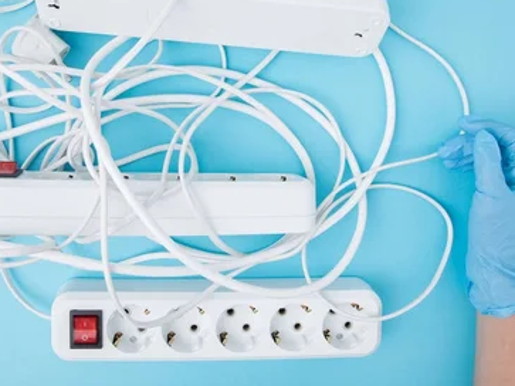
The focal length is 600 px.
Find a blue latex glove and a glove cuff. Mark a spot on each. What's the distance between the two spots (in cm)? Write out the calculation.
Blue latex glove: at (497, 212), depth ≈ 52.1 cm
Glove cuff: at (500, 294), depth ≈ 52.8 cm
Offset across the image ≈ 7.4 cm
Depth offset = 52.8 - 52.1 = 0.7 cm
Straight-line distance = sqrt(offset across the image^2 + depth offset^2) = sqrt(7.4^2 + 0.7^2) = 7.4 cm
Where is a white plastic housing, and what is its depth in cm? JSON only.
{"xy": [170, 212], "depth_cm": 47.0}
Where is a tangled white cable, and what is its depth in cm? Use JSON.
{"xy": [90, 144], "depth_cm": 48.3}
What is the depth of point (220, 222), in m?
0.477
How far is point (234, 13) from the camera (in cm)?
45.5
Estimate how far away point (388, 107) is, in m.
0.530
